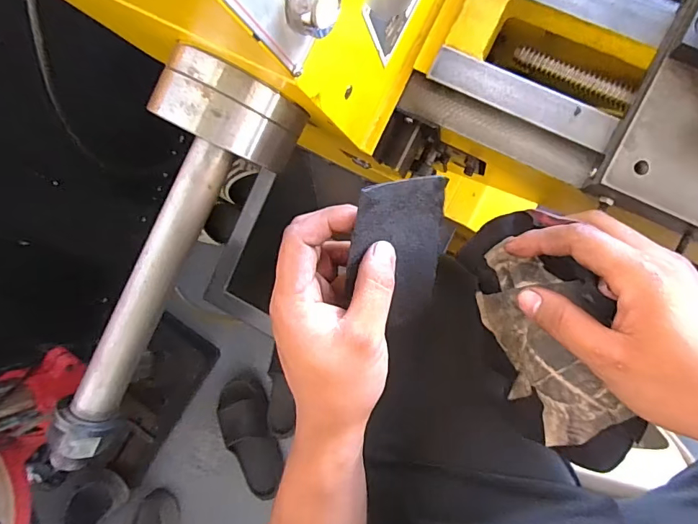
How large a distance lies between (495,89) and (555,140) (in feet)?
0.193

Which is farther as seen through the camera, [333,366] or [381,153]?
[381,153]

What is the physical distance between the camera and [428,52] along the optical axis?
331 millimetres

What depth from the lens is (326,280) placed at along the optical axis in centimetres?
30.1

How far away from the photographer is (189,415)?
1.079m

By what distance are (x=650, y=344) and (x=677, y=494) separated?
30.9 cm

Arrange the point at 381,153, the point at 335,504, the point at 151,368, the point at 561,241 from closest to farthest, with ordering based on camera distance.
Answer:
1. the point at 561,241
2. the point at 335,504
3. the point at 381,153
4. the point at 151,368

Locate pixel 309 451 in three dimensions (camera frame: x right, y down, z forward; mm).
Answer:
(-23, 116, 276)

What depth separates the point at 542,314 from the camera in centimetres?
24.7

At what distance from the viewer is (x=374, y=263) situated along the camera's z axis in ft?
0.881

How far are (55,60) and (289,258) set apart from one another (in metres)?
0.318

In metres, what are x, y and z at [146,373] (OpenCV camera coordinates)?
(-0.433, 0.241, 1.017)

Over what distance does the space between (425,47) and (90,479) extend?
123.2 centimetres

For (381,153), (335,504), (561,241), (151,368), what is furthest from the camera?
(151,368)

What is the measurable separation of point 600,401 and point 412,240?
0.153 meters

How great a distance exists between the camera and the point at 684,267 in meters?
0.216

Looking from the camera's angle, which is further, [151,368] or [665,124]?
[151,368]

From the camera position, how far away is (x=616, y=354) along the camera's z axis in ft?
0.701

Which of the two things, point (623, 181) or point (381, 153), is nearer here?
point (623, 181)

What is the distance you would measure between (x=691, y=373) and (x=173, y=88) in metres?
0.312

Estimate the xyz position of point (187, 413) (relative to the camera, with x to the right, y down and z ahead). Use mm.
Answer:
(-368, 350, 1079)

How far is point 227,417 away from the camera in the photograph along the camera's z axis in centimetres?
103.1

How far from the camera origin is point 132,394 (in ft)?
3.325
